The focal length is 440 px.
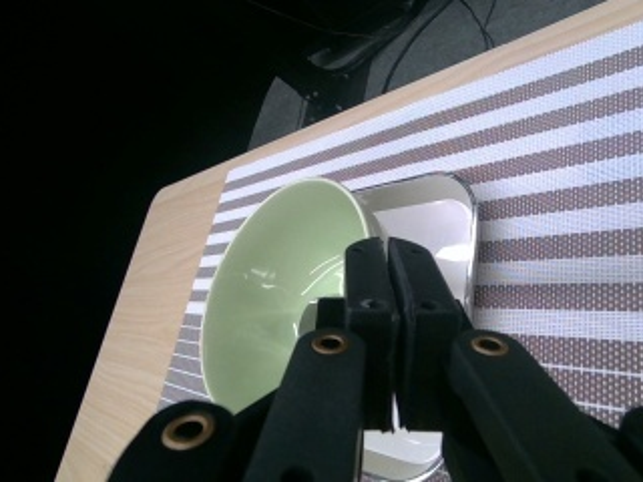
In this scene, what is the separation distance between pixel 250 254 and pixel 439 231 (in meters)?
0.108

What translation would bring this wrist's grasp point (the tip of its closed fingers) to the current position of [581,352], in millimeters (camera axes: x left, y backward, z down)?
(-89, -54, 37)

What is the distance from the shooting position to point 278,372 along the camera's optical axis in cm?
24.2

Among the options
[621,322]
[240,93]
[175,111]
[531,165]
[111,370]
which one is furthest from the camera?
[240,93]

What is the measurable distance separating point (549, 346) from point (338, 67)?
5.195 feet

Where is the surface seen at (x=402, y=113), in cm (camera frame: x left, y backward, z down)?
(-5.5, -29.5, -8.7)

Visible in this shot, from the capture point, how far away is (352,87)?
5.270 ft

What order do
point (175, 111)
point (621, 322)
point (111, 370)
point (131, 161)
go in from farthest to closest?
1. point (175, 111)
2. point (131, 161)
3. point (111, 370)
4. point (621, 322)

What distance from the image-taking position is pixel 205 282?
0.407m

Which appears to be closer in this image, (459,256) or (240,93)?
(459,256)

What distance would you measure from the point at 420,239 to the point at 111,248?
1082 millimetres

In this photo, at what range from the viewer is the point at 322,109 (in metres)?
1.606

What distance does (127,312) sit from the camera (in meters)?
0.518

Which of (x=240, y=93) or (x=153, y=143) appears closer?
(x=153, y=143)

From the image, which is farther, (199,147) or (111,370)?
(199,147)

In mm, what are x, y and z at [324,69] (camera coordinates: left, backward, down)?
(-12, -1602, -631)

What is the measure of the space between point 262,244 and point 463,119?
0.139m

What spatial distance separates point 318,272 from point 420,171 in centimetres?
8.7

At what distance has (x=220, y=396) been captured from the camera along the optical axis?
0.214 meters

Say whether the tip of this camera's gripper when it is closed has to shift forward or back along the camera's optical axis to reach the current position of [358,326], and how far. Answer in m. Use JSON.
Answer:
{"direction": "back", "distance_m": 0.034}

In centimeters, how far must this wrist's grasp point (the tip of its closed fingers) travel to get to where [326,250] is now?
14.4

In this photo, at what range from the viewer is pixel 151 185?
124.1 cm

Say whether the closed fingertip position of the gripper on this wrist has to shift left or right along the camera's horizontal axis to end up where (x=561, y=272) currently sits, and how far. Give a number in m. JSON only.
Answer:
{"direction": "right", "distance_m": 0.089}

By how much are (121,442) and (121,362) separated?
0.299 ft

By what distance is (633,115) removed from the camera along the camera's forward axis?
0.601 feet

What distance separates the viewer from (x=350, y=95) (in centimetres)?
159.7

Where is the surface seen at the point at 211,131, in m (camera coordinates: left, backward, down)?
(0.348, -1.409, -0.350)
